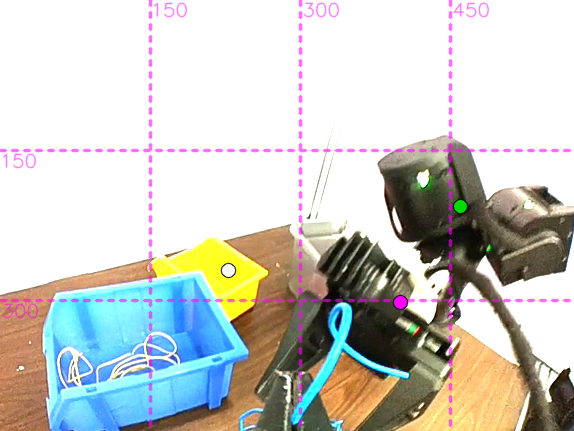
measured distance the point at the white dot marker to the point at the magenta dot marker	17.8in
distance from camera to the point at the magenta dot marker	5.2in
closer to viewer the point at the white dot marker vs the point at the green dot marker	the point at the green dot marker
